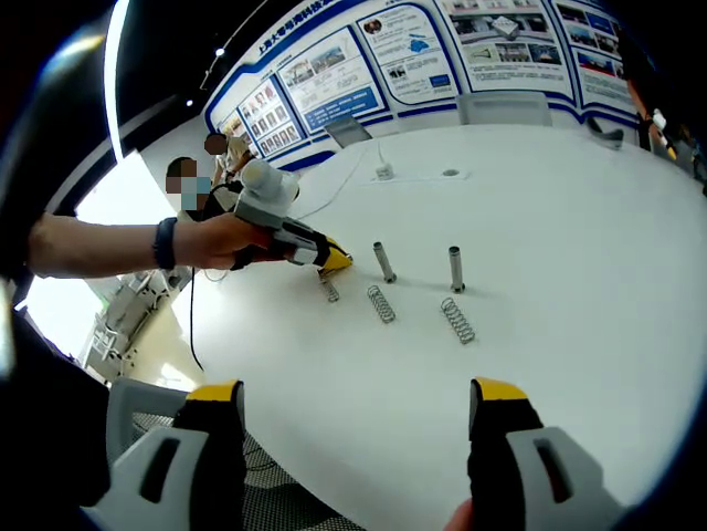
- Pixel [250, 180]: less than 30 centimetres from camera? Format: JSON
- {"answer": true}
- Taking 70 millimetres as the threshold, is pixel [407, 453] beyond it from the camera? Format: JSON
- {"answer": true}
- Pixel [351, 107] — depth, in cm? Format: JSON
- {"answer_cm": 201.4}
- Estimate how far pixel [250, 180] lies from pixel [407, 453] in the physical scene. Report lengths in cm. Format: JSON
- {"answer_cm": 30.1}
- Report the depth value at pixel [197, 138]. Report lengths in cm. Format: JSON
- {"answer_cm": 309.5}
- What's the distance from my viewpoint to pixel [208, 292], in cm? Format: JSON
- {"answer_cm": 50.9}
